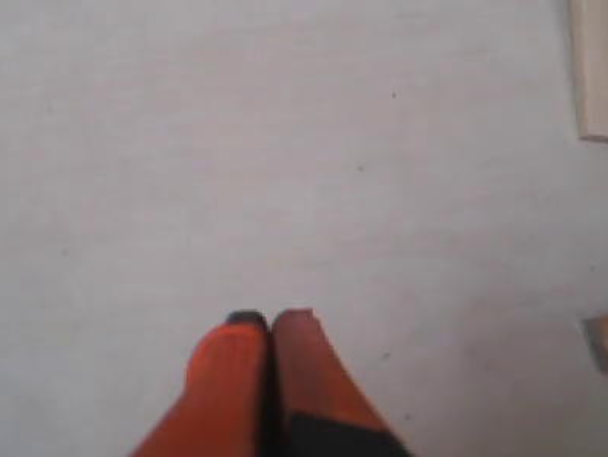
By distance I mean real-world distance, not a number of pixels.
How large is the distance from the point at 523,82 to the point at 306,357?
0.22 metres

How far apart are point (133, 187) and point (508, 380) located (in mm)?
134

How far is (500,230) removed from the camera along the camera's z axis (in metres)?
0.27

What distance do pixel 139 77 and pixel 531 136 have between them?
14.5cm

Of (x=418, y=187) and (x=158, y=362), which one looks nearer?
(x=158, y=362)

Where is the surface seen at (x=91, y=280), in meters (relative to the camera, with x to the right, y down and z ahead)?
(-0.061, 0.015, 0.219)

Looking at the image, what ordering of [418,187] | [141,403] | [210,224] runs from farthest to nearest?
[418,187]
[210,224]
[141,403]

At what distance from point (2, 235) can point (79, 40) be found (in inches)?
2.69

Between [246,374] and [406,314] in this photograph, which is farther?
[406,314]

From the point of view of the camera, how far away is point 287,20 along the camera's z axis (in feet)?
0.87

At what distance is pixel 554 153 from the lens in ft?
0.94

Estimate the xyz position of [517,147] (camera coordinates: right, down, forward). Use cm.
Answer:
(7.8, -3.0, 28.2)

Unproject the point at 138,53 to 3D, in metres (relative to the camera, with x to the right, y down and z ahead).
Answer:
(-0.055, -0.058, 0.244)

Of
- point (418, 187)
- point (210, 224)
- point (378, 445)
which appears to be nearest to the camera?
point (378, 445)

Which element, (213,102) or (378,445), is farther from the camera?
(213,102)

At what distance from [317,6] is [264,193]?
0.08 meters

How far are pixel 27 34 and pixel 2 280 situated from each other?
79 millimetres

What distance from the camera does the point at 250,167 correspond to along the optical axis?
24.5cm

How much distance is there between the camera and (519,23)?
11.82 inches

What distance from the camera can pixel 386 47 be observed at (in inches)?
10.88

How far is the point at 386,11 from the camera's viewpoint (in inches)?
11.07

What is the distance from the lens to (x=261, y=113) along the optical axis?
0.826ft

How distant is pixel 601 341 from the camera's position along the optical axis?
268mm
